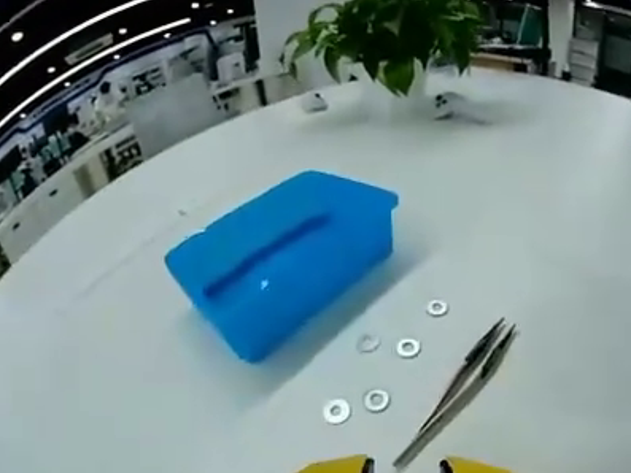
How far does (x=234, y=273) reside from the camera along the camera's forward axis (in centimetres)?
30.5

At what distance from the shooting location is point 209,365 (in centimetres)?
23.1

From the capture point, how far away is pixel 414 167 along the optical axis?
1.403 feet

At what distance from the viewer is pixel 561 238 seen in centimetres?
25.3

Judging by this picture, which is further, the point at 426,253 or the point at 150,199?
the point at 150,199

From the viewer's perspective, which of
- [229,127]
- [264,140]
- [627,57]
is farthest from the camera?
[627,57]

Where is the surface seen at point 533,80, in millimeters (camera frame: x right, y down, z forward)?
(810, -690, 1047)

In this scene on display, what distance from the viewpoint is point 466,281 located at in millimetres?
237

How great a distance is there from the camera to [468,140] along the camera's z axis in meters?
0.49

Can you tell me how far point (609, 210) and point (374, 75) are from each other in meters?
0.45

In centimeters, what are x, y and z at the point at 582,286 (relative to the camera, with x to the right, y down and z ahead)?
(20.8, 3.3, 20.1)

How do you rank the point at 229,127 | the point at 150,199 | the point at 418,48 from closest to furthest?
the point at 418,48, the point at 150,199, the point at 229,127

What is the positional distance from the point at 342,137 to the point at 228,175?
0.693ft

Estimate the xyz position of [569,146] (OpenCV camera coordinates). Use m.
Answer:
(0.414, -0.177, 0.438)

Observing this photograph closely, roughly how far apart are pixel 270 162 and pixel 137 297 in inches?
12.28

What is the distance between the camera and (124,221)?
0.53 m

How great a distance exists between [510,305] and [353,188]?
0.551 feet

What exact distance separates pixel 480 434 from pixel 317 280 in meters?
0.14

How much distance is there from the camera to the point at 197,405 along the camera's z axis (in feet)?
0.67

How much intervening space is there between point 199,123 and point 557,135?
149.8 centimetres

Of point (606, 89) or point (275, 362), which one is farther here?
point (606, 89)

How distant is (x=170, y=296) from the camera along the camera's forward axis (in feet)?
1.03

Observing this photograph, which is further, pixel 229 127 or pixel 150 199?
pixel 229 127
